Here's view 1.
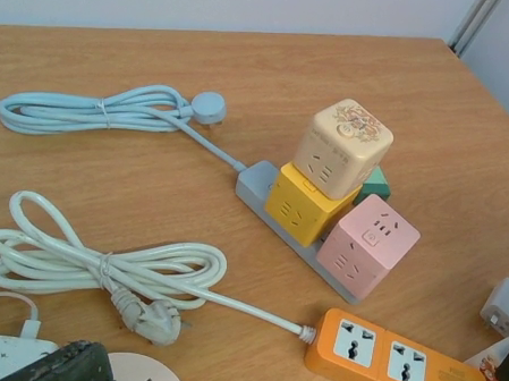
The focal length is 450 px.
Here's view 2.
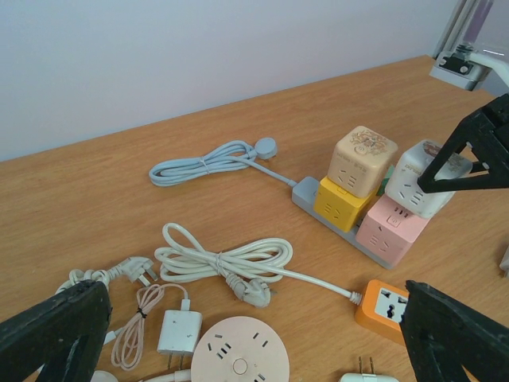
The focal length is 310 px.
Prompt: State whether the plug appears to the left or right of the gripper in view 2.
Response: Right

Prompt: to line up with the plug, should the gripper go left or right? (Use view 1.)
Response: Right

